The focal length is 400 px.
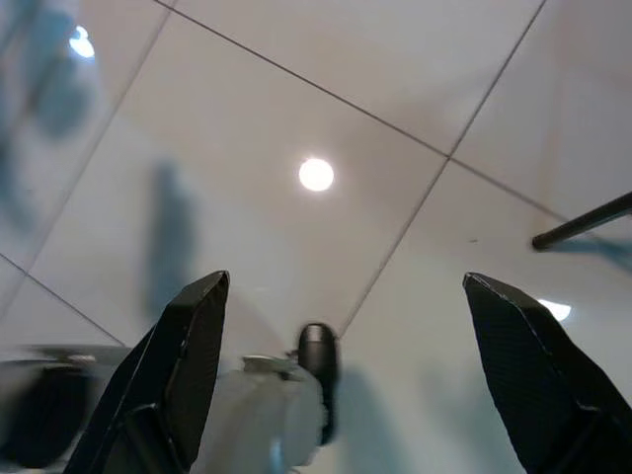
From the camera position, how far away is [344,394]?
616 millimetres

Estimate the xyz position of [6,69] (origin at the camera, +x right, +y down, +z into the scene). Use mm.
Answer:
(-664, -344, 848)

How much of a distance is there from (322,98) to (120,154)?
1.349 feet

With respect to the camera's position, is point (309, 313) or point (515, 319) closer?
point (515, 319)

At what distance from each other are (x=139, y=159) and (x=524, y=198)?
0.681 meters

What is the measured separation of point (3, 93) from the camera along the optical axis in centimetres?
84.6

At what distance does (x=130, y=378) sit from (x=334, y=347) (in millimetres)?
563

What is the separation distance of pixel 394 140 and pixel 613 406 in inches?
23.74

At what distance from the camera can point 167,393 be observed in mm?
70

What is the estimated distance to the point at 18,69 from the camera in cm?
83.8

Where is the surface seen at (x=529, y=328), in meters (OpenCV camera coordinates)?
(0.044, 0.020, 0.082)

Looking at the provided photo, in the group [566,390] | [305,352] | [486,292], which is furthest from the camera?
[305,352]

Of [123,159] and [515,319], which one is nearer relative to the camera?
[515,319]

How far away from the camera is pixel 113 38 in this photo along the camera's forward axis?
0.795m

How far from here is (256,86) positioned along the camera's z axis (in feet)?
2.294

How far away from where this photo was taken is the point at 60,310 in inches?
29.32

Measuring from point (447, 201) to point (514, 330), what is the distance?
0.556 meters

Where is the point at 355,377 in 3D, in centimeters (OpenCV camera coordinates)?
(6.0, 22.9, 61.5)

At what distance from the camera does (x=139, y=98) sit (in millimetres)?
767

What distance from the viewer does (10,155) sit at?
0.833 m

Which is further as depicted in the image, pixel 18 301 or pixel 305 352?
pixel 18 301

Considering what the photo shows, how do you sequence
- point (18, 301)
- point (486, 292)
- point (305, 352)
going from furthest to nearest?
1. point (18, 301)
2. point (305, 352)
3. point (486, 292)
